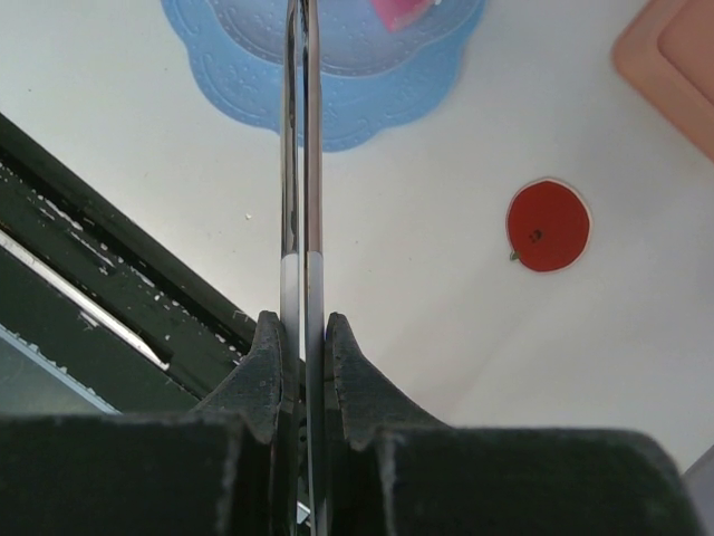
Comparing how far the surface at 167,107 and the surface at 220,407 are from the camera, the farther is the surface at 167,107.
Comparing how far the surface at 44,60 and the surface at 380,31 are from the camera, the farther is the surface at 44,60.
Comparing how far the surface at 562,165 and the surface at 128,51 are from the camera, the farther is the surface at 562,165.
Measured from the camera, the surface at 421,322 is 46 cm away.
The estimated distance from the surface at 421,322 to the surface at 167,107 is 30 cm.
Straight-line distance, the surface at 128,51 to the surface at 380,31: 23 cm.
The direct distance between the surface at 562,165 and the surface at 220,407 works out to 45 cm.
